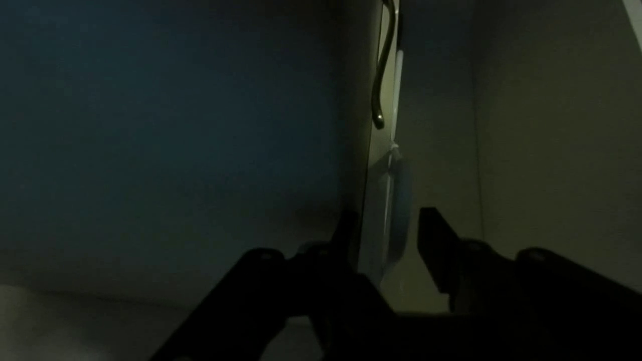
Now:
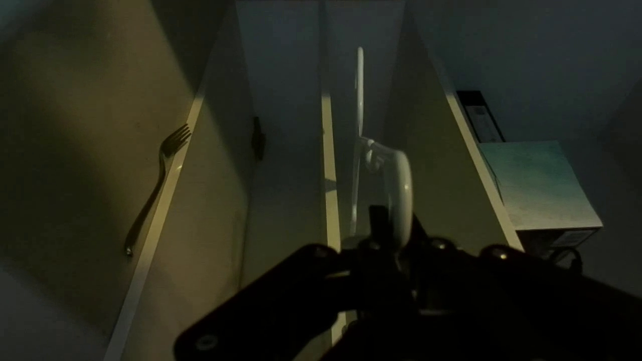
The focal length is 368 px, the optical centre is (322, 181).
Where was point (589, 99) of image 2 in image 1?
out of view
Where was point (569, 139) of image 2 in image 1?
out of view
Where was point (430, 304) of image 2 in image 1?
on the gripper
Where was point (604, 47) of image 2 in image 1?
out of view
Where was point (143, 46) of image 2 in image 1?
out of view
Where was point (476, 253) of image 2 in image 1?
on the gripper
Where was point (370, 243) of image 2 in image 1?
on the gripper
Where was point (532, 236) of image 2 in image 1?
out of view
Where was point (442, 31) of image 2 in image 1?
out of view
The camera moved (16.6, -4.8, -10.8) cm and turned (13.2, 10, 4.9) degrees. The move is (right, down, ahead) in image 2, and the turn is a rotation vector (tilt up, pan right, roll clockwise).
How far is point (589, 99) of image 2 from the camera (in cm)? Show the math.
Same point in image 1: out of view, so can't triangulate
Depth: about 97.2 cm
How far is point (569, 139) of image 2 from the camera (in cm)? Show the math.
Same point in image 1: out of view, so can't triangulate
Depth: about 107.1 cm
